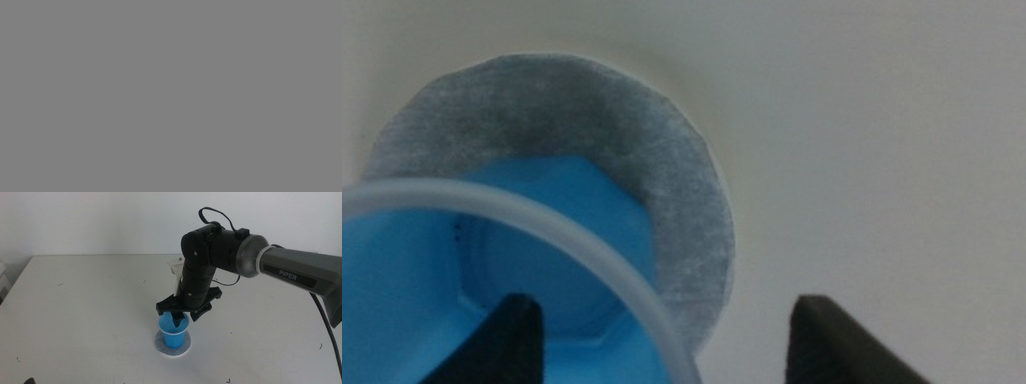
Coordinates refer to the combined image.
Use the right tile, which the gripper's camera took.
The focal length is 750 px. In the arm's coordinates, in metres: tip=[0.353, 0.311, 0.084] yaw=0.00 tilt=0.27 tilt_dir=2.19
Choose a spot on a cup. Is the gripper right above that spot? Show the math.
Cup: at (343, 325)
Going straight down, the gripper lands at: (688, 259)
Offset right in the picture ≈ -0.071 m
Offset up in the picture ≈ -0.012 m
Picture right, in the arm's axes = (cos(yaw), sin(yaw)) = (cos(0.00), sin(0.00)) = (1.000, 0.000)
Picture up, in the arm's axes = (-sin(yaw), cos(yaw)) = (0.000, 1.000)
Move = offset right × picture right + offset up × picture up = -0.071 × (1.000, 0.000) + (-0.012) × (0.000, 1.000) = (-0.071, -0.012) m
Goal = tip + move = (0.353, 0.311) + (-0.071, -0.012) = (0.282, 0.299) m
Distance to move = √((-0.071)² + (-0.012)²) = 0.072 m
Lined up (within 0.02 m)? 0.072 ≥ 0.02, so no
